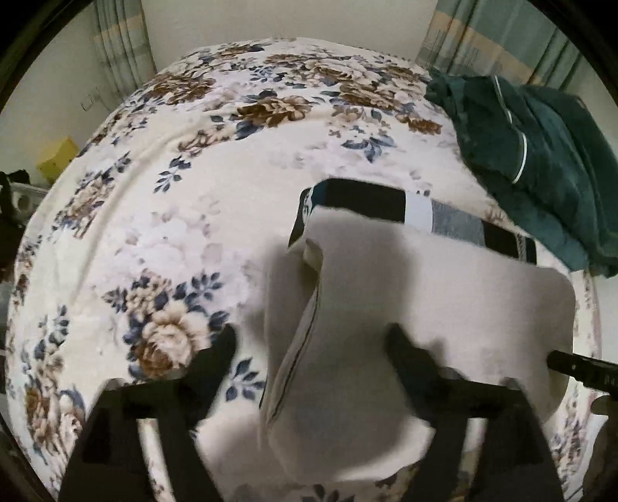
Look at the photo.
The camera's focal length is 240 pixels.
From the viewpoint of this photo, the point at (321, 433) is 8.3 cm away.
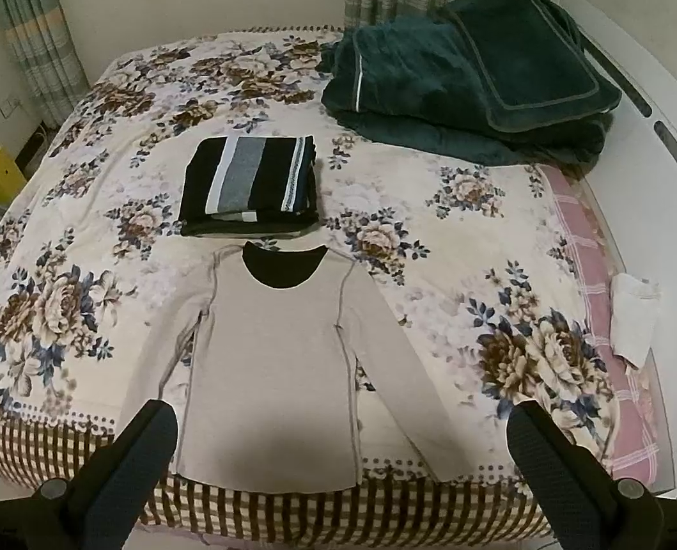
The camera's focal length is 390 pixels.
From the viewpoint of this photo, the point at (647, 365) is 61.2 cm away.
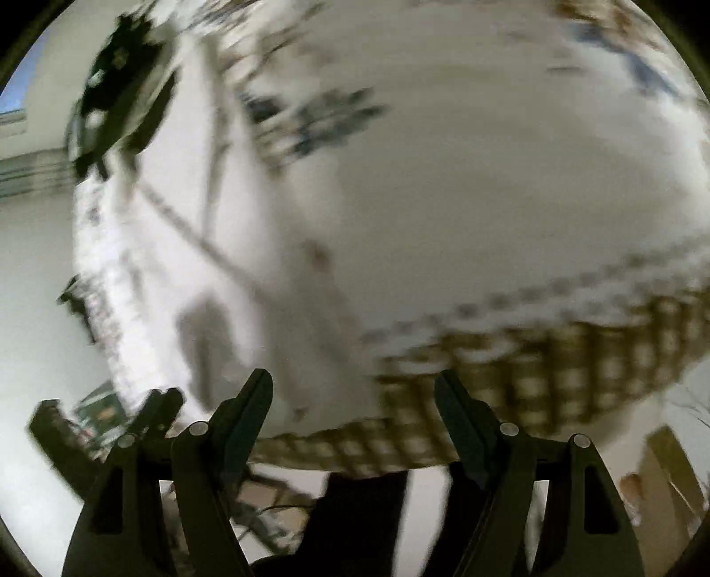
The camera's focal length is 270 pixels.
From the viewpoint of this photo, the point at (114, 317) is 36.9 cm away.
